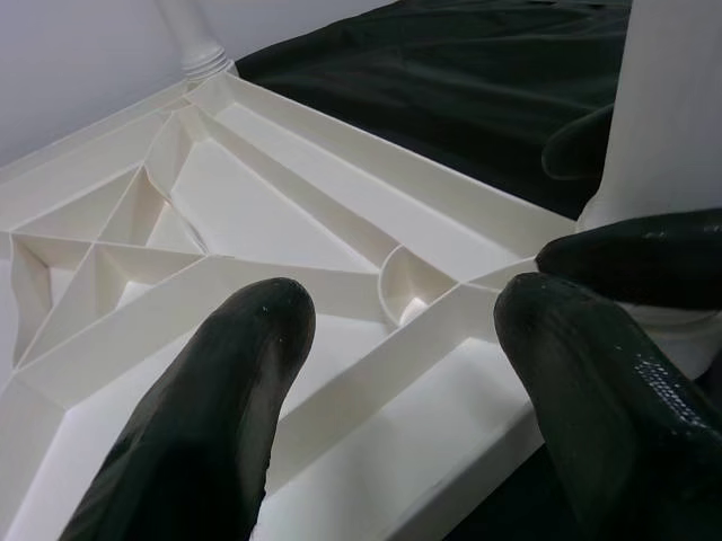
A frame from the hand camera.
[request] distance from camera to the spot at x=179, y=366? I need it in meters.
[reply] It's roughly 0.066 meters from the lens.
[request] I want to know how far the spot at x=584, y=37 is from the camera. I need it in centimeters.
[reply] Close to 36.5 centimeters.
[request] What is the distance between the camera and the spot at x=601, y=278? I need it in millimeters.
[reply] Estimated at 121 millimeters.
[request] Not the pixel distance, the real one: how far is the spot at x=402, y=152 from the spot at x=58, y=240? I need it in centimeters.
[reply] Best guess: 21.5 centimeters.
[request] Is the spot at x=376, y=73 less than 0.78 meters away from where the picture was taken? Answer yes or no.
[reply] yes
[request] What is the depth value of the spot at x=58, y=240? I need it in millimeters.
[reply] The depth is 280 millimeters.
